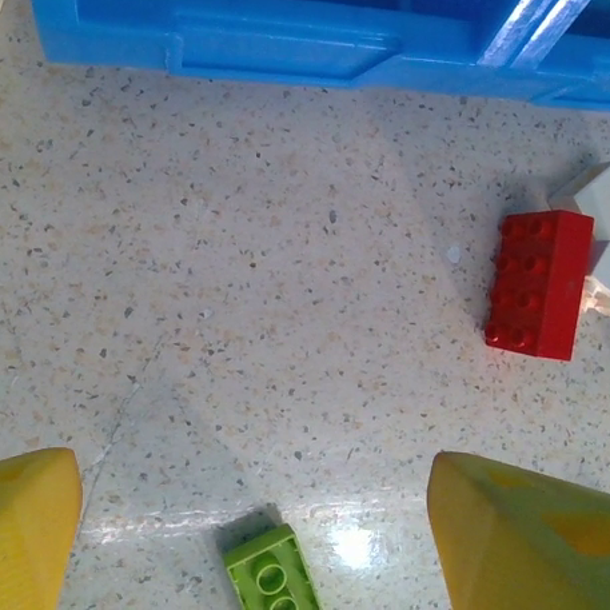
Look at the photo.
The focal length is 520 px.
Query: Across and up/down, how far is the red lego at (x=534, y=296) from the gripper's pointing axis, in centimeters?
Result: Right: 12.1cm, down: 3.1cm
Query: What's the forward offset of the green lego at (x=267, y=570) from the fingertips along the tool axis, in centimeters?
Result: Approximately 7.3cm
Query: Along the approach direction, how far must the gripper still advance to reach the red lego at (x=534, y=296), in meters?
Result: Approximately 0.131m
